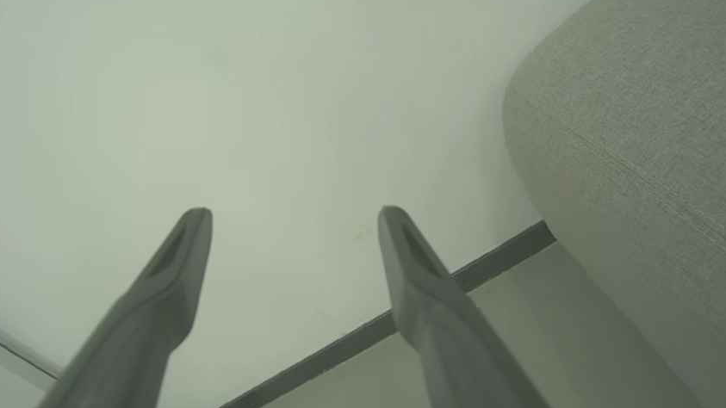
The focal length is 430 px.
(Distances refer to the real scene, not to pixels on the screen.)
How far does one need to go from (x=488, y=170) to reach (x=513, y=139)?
0.141m

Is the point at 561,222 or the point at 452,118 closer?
the point at 561,222

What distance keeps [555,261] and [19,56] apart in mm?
791

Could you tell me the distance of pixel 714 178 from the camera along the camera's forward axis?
0.800 feet

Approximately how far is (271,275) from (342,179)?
206mm

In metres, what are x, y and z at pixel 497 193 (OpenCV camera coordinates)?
(0.197, -0.015, 0.637)

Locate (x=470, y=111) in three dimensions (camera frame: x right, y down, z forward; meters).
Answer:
(0.141, -0.121, 0.566)

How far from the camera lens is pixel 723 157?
24.3cm

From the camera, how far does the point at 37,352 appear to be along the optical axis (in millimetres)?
696

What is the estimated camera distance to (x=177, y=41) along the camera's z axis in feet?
1.566

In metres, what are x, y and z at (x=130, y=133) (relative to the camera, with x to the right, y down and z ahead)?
(-0.311, -0.095, 0.525)

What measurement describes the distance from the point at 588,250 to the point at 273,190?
0.390 meters

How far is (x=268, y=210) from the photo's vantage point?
0.608m

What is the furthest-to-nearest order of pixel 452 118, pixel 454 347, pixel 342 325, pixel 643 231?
pixel 342 325 → pixel 452 118 → pixel 643 231 → pixel 454 347

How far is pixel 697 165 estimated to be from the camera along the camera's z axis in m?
0.254

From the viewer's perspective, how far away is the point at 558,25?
52.1 centimetres

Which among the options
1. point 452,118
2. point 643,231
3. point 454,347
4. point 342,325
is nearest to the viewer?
point 454,347

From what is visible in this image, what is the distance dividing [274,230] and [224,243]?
3.22 inches

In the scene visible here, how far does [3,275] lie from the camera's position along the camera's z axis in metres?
0.608

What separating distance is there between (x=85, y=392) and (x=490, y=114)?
576 mm

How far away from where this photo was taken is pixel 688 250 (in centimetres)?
25.4

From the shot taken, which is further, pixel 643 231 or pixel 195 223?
pixel 643 231
